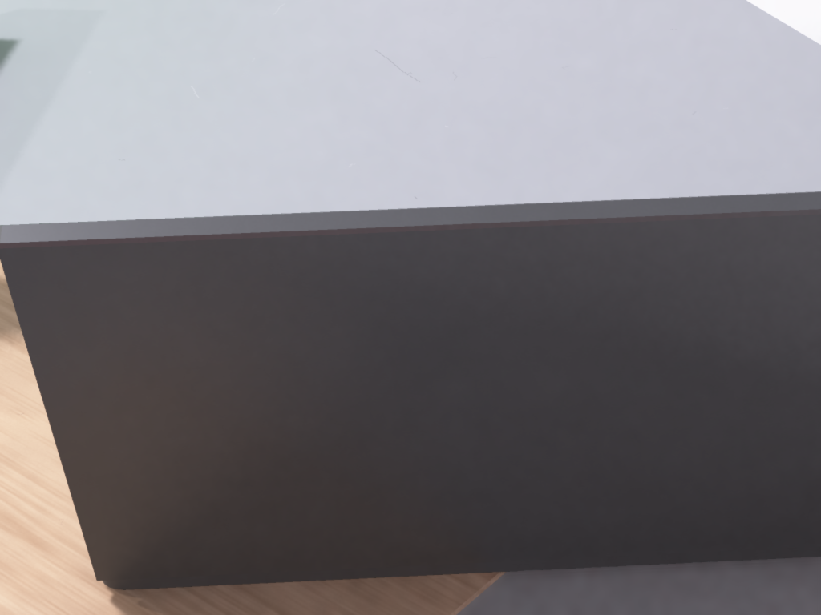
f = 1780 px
The spot at pixel (x=318, y=70) is further than the laptop at (x=431, y=387) by how much? Reply in plain English.
Answer:
Around 451 mm deeper.
Camera distance of the spot at pixel (x=797, y=488)? Reply in plain English.
Answer:
596 mm, roughly.
which of the spot at pixel (x=588, y=597) and the spot at pixel (x=669, y=106) does the camera see from farther away
Reply in plain English.
Answer:
The spot at pixel (x=669, y=106), it's more distant.
depth of the spot at pixel (x=161, y=302)
Reply in plain English.
Answer:
It's 494 mm away.
From this vantage point, how far off is the spot at pixel (x=130, y=78)? Reply in plain English.
Answer:
Around 982 mm.
What's the range from the camera to the spot at pixel (x=401, y=607)? Reply in plain English.
Answer:
That's 618 mm.
